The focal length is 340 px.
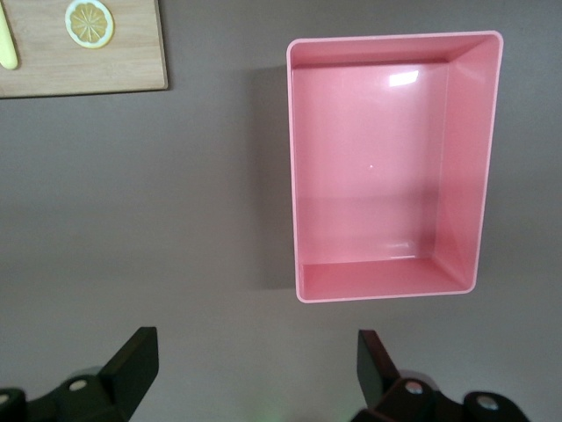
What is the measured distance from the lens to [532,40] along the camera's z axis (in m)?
0.460

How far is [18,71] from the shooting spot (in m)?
0.448

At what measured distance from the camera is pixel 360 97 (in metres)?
0.474

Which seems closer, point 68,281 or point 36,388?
point 68,281

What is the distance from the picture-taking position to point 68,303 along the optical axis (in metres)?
0.551

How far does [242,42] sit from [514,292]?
580 mm

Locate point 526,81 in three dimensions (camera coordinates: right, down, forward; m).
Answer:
(0.343, -0.185, 0.475)

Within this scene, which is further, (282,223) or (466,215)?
(282,223)

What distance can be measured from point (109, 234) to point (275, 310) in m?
0.288

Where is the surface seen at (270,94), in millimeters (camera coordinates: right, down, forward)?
(-18, -164, 472)

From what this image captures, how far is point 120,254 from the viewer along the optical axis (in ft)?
1.739

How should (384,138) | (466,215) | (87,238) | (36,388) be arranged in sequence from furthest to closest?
(36,388), (87,238), (384,138), (466,215)

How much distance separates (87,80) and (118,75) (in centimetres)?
4.4

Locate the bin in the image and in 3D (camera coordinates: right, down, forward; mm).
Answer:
[395, 40], at (124, -190, 373)

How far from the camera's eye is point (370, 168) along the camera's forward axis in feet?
1.644

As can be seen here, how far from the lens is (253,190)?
508 millimetres

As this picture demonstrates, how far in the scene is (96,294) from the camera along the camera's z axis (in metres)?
0.548

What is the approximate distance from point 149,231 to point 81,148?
0.153m
